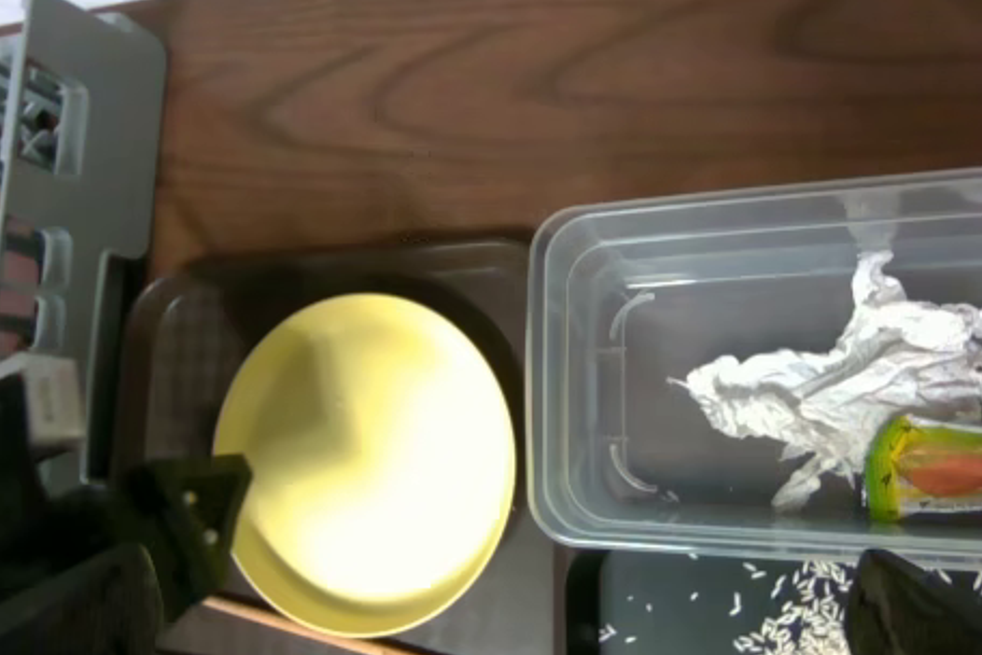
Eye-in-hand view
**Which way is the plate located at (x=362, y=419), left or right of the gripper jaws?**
Left.

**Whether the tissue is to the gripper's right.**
Yes.

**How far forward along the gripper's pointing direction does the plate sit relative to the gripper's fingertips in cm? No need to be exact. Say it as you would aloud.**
Twenty-eight centimetres.

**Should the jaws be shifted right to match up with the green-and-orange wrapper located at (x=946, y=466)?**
Yes.

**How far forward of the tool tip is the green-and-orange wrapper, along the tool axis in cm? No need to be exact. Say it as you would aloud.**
Seventeen centimetres.

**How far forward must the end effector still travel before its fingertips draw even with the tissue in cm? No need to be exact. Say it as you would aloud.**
Twenty centimetres.

